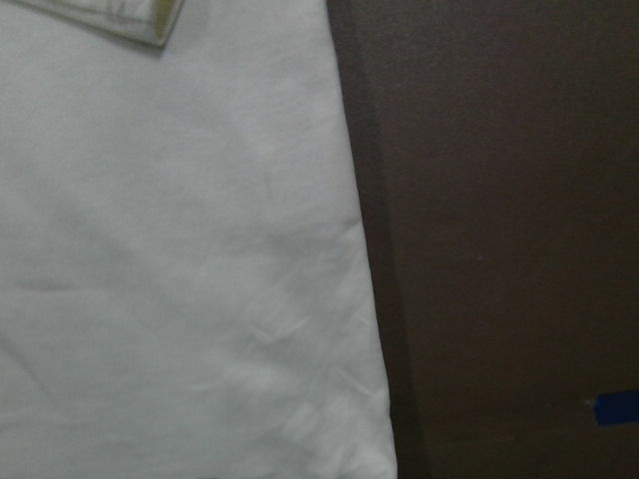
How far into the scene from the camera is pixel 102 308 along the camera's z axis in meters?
0.167

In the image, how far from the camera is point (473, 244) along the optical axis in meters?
0.156

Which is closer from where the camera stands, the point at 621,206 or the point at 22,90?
the point at 621,206

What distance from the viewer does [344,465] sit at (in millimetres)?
156

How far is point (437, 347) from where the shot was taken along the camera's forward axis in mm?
156

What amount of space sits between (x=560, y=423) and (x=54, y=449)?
0.177 metres

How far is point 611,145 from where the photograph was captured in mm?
152

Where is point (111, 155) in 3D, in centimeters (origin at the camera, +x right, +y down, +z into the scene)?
(-7.7, -3.0, 16.9)

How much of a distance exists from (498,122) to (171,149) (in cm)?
11.5

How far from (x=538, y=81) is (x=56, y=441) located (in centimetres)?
21.3

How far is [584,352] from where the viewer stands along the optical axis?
0.151 meters

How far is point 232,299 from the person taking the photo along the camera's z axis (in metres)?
0.162

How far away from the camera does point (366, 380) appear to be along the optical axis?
15.7cm

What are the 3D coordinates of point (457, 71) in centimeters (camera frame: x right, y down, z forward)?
(4.7, -5.7, 15.8)

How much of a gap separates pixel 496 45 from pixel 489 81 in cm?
1.3

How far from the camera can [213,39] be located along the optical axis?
0.166m

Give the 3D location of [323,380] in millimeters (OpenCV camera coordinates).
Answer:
(1, 49, 159)

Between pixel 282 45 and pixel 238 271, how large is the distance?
0.082 metres
